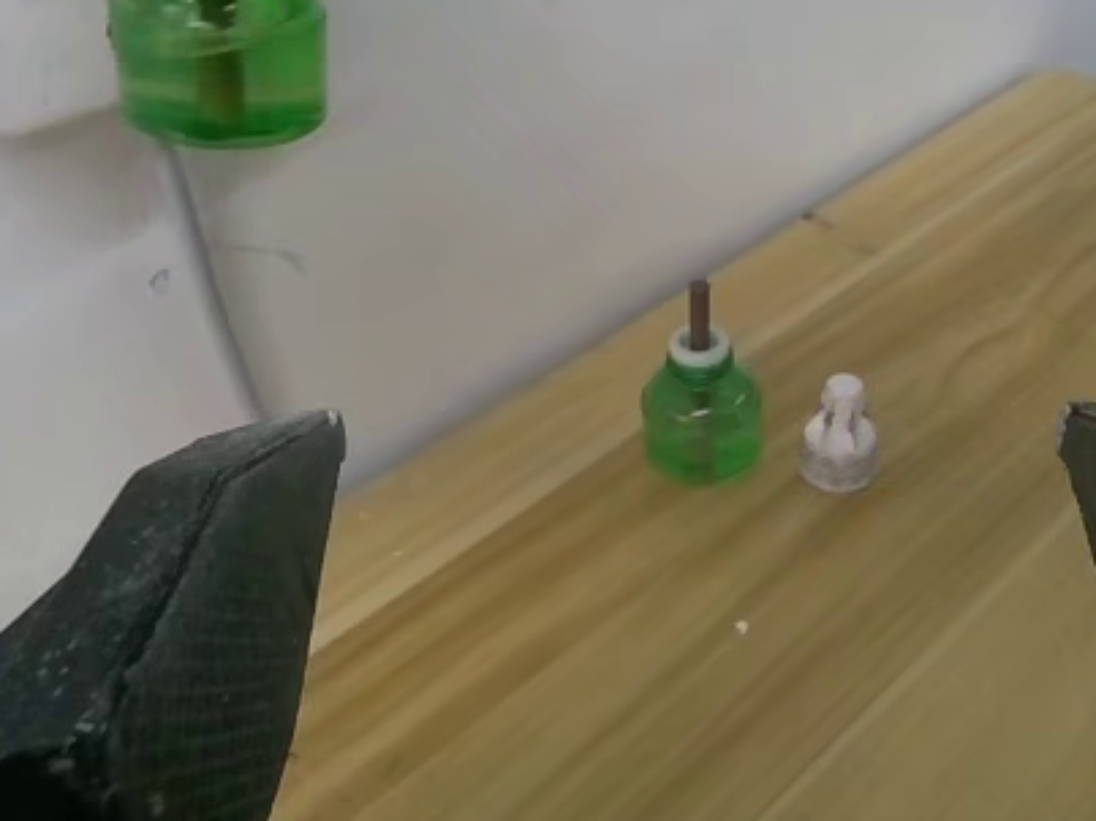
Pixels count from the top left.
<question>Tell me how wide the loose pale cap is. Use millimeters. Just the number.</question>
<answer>25</answer>
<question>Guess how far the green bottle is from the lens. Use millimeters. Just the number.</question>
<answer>203</answer>
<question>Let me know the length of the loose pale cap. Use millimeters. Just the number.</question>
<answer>42</answer>
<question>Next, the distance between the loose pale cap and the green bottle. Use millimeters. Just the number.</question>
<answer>242</answer>
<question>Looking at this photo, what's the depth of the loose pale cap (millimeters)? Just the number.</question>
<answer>371</answer>
